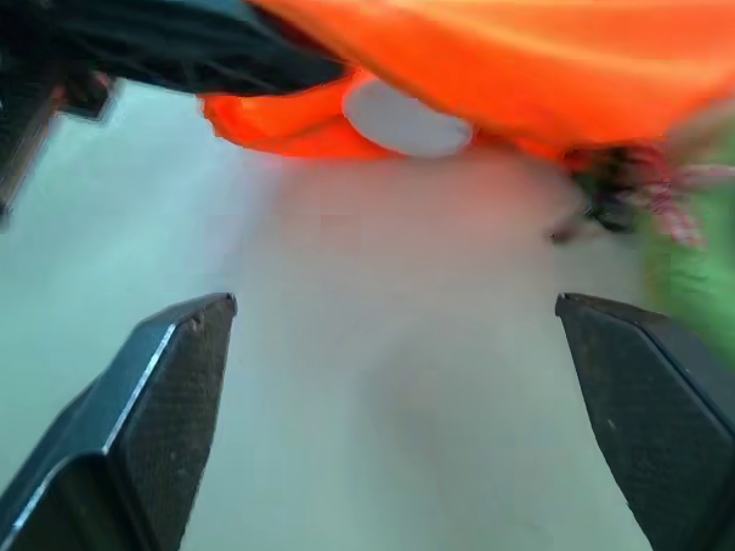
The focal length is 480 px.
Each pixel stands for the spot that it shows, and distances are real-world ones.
Operator: What distance separates point x=297, y=10 from point x=570, y=319?
Robot: About 3.4 inches.
Operator: How far are point x=109, y=0 and point x=249, y=94 from each other?
Robot: About 1.4 inches.
Operator: Distance of point x=215, y=341 relative to point x=162, y=471?
Robot: About 1.2 inches.
Operator: What's the distance to point x=297, y=10 from the camera position?
Robot: About 4.1 inches.
Operator: Compare point x=109, y=0 with point x=162, y=471: which one is closer to the camera?
Robot: Point x=162, y=471.
